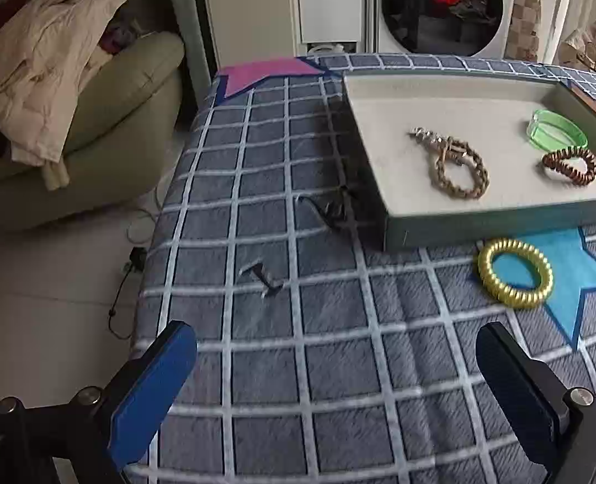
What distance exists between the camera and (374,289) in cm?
19.9

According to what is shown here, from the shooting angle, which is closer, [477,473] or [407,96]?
[477,473]

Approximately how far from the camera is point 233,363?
0.184 m

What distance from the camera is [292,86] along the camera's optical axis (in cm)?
38.5

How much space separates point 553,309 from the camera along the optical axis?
0.170 meters

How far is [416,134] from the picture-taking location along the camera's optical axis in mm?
284

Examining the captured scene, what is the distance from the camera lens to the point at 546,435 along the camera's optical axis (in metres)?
0.054

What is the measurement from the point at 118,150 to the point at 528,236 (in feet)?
3.070

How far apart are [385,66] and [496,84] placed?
0.150m

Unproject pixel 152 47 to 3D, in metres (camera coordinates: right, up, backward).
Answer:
(-0.431, 0.539, -0.790)

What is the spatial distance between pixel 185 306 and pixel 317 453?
0.120 metres

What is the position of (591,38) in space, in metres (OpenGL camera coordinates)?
(0.959, 0.680, -0.654)

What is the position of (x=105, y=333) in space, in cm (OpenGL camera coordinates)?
(-54.1, -25.5, -81.6)

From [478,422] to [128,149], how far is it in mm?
949

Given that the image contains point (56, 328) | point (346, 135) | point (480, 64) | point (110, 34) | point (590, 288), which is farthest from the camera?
point (56, 328)

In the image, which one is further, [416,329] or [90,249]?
[90,249]

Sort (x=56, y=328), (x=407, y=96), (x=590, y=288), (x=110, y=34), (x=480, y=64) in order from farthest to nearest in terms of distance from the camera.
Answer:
(x=56, y=328)
(x=110, y=34)
(x=480, y=64)
(x=407, y=96)
(x=590, y=288)

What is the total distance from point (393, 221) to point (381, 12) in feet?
3.941

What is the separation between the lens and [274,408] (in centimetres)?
16.5

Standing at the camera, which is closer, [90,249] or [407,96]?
[407,96]

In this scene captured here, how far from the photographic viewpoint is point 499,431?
13.4 centimetres

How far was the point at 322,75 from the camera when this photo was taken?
15.56 inches

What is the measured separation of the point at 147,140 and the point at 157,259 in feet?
2.392
